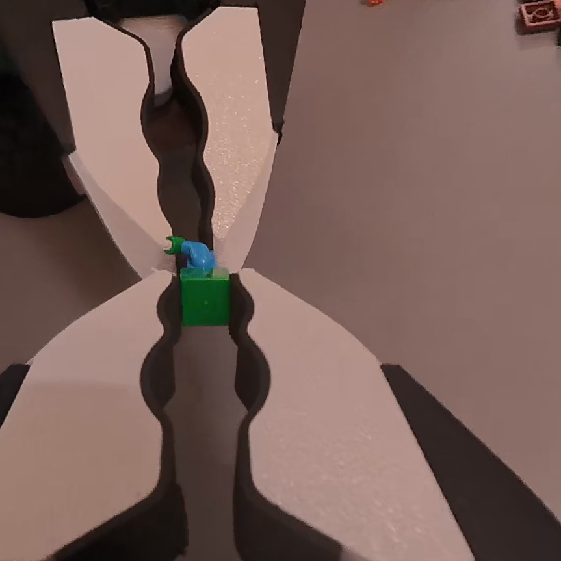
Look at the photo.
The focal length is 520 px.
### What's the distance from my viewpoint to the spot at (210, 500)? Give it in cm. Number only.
19.1

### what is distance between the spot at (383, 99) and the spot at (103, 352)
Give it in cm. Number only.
22.3

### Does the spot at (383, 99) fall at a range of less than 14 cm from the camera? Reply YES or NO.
NO

